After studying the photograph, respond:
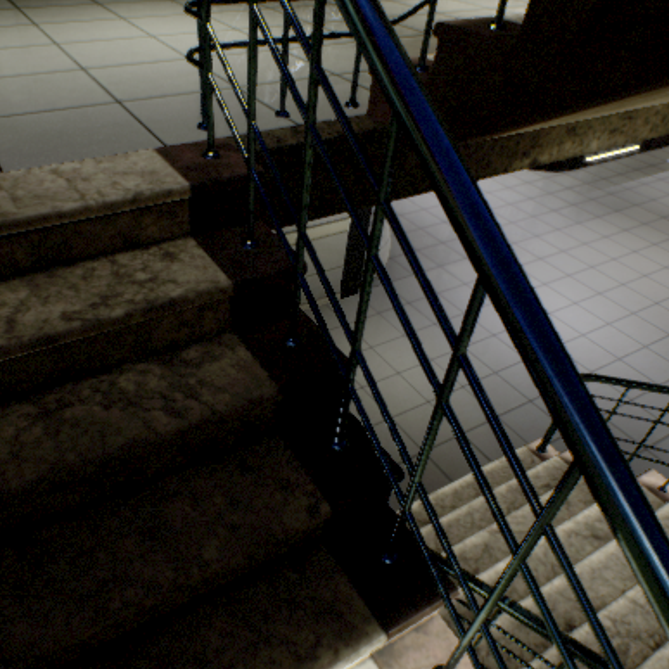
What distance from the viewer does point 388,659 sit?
145cm

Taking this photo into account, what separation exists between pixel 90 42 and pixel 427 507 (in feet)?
9.16

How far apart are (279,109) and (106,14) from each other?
1.97 metres

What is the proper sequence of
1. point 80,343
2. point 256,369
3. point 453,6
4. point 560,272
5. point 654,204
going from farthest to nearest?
point 654,204 → point 560,272 → point 453,6 → point 256,369 → point 80,343

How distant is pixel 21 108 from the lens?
1932 mm

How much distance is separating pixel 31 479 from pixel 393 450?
4.54 metres

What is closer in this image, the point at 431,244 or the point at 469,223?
the point at 469,223

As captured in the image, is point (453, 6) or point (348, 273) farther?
point (348, 273)

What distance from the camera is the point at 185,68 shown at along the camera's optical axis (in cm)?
249

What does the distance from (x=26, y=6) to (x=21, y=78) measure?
1.65 meters

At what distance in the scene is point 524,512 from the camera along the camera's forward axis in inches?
174

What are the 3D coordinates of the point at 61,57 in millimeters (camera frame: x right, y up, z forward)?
(-1275, 1282, 2482)

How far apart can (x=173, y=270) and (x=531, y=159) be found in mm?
1845

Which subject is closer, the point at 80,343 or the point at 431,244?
the point at 80,343

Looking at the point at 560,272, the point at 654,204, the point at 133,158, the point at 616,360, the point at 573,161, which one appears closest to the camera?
the point at 133,158

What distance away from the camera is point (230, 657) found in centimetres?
123

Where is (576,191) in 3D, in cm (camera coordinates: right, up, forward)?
(430, 257, 1080)

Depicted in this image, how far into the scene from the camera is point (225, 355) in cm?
153

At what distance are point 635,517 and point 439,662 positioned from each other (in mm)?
898

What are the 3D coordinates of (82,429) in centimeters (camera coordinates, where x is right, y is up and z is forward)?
(-61, -23, 126)

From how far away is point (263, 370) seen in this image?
1497mm

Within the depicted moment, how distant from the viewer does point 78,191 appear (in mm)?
1462

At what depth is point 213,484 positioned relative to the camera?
1.39m
